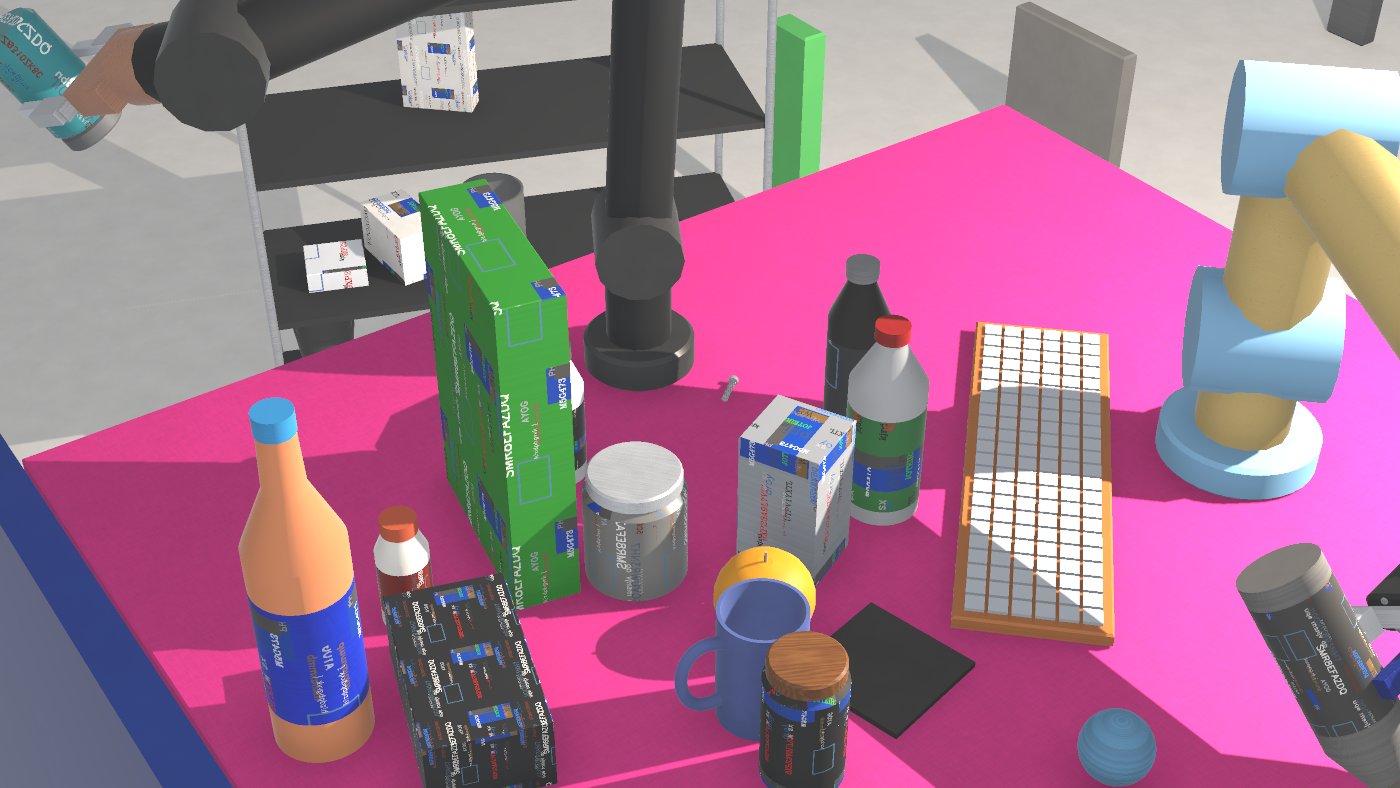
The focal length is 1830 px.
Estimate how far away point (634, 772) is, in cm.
136.6
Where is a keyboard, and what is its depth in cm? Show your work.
Location: (1037, 488)
Edge pixels: (963, 477), (1111, 489)
Size in the image = sqrt((1111 - 963)^2 + (489 - 477)^2) = 148 px
Physical size ≈ 12.9 cm
Depth = focal length * physical size / size in the image = 1830 * 12.9 / 148 = 159.5 cm
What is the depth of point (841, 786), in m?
1.355
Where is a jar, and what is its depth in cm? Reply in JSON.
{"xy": [45, 73], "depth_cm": 153.1}
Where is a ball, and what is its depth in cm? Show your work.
Location: (1116, 747)
Edge pixels: (1077, 747), (1155, 747)
Size in the image = 1155 - 1077 = 78 px
Physical size ≈ 5.5 cm
Depth = focal length * physical size / size in the image = 1830 * 5.5 / 78 = 129.0 cm
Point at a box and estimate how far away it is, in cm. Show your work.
Location: (503, 389)
Edge pixels: (486, 181), (528, 606)
Size in the image = sqrt((528 - 486)^2 + (606 - 181)^2) = 427 px
Physical size ≈ 34.7 cm
Depth = focal length * physical size / size in the image = 1830 * 34.7 / 427 = 148.7 cm
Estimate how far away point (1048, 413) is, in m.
1.698
